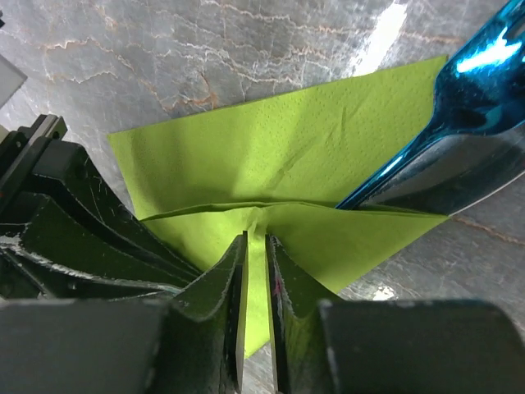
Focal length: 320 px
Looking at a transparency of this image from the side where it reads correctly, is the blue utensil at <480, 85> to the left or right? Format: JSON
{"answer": "right"}
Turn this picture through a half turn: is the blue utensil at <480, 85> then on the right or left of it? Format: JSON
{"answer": "left"}
